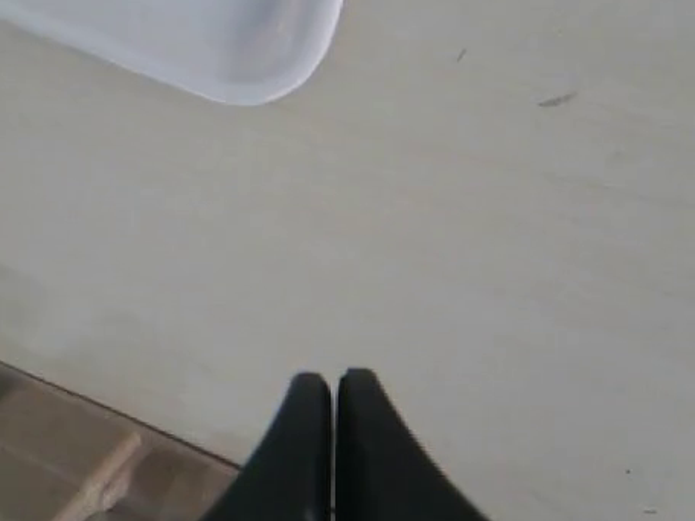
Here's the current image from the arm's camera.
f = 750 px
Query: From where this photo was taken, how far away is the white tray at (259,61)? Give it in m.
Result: ~0.213 meters.
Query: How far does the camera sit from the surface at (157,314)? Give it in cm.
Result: ~27.4 centimeters.
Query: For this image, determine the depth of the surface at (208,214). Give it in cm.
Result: ~24.7 centimeters.
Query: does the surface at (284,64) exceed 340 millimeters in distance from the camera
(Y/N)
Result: N.
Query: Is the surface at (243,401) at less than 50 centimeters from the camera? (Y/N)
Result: Y.
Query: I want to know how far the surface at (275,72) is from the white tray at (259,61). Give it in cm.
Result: ~0.6 centimeters.
